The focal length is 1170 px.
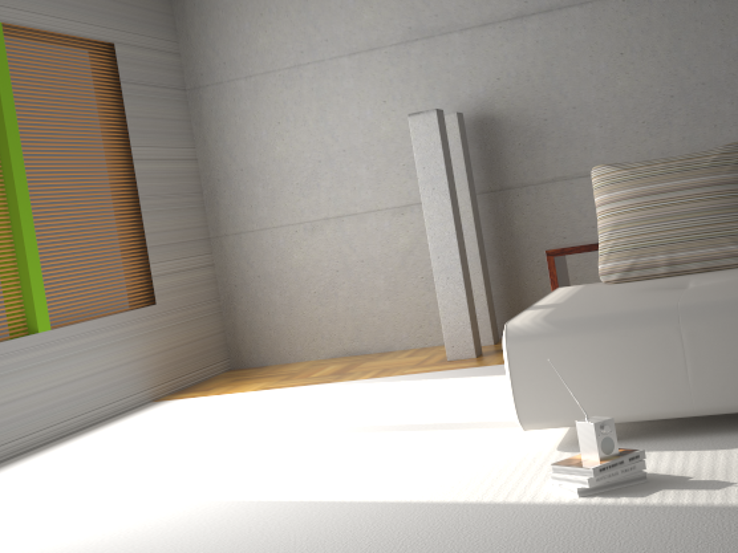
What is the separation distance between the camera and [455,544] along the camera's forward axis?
143 inches

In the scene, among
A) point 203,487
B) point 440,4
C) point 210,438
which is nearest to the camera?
point 203,487

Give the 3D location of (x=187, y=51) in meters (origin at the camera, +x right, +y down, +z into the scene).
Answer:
(-1.47, -1.83, 9.39)

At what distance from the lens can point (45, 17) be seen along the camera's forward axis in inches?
297

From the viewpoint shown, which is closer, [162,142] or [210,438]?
[210,438]

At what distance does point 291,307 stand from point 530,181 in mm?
2128

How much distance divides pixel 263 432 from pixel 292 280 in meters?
3.19

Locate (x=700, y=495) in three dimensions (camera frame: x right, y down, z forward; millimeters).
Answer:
(1033, 685, 3799)

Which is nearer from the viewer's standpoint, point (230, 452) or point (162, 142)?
point (230, 452)

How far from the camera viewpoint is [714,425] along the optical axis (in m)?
4.79

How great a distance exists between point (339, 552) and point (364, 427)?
2188 millimetres

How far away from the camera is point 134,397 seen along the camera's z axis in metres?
8.01

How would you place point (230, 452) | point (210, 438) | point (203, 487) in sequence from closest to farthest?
1. point (203, 487)
2. point (230, 452)
3. point (210, 438)

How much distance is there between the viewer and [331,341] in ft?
30.3

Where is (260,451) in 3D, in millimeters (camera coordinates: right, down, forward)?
(-526, 845, 5679)

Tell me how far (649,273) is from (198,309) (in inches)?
168

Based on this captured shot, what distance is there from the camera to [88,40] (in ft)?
27.8

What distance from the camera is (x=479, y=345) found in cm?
808

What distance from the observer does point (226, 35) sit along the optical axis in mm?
9279

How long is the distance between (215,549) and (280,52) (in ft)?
19.1

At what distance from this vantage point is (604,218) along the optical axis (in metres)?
6.02

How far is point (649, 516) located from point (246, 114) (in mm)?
6266
